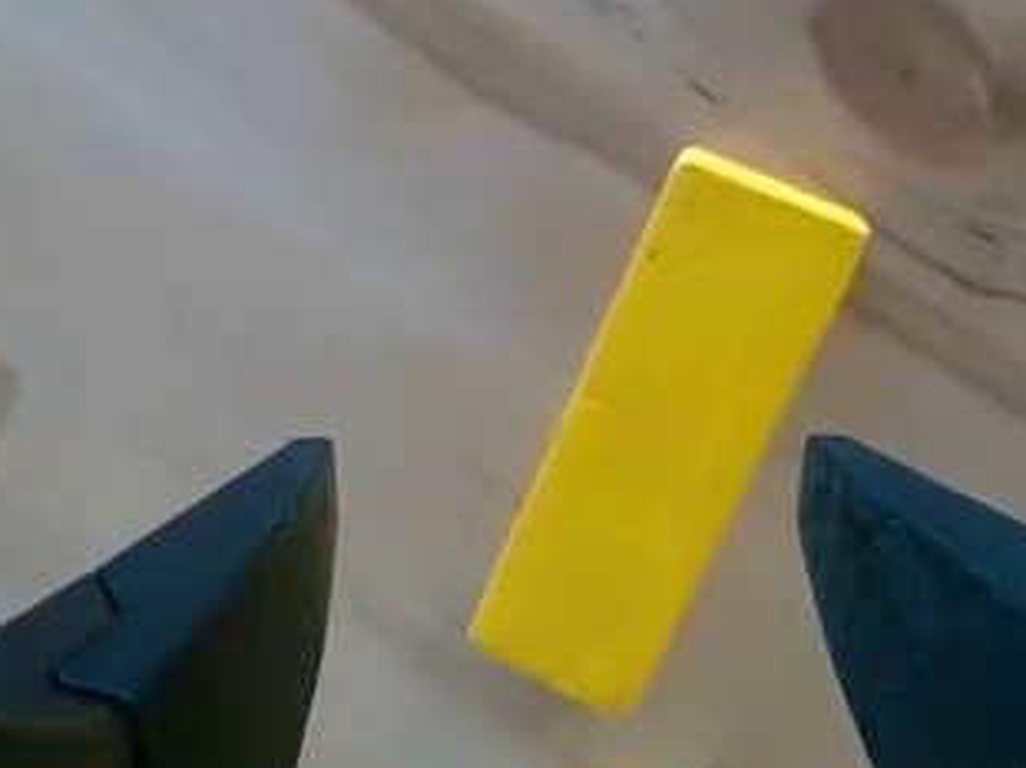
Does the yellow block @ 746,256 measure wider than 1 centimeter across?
Yes
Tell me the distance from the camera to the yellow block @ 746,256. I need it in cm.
The yellow block @ 746,256 sits about 13.1 centimeters away.
